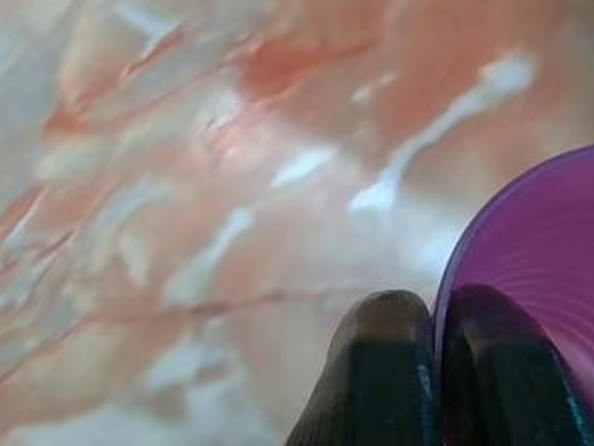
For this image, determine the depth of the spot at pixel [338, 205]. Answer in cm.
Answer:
21.1 cm from the camera.
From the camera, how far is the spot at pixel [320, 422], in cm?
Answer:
Depth: 6.5 cm.
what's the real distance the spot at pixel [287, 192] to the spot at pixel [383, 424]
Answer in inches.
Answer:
Close to 6.3 in.
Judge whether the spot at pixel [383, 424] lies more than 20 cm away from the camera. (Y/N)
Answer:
N.
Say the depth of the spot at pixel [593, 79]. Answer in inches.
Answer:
Around 7.9 in.
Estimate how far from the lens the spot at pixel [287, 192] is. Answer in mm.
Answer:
The depth is 220 mm.
